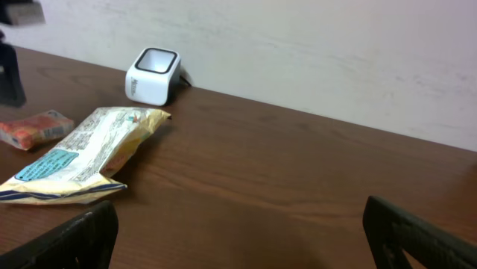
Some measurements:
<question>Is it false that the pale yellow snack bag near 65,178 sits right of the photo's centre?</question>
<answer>yes</answer>
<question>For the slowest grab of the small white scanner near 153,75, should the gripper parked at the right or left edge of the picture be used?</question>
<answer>right</answer>
